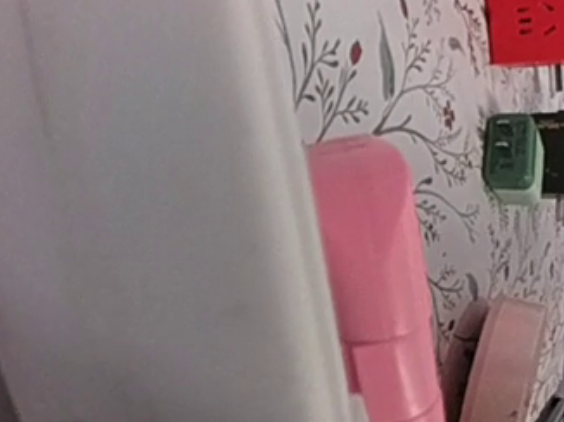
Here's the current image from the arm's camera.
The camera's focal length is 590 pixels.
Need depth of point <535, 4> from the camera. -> 30.1 centimeters
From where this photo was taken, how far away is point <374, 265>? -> 8.6 centimeters
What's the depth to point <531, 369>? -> 27.1 centimeters
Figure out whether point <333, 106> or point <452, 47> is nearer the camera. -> point <333, 106>
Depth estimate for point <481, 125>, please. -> 30.7 centimeters
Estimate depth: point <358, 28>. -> 19.3 centimeters
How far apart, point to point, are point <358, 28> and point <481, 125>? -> 14.2 centimeters
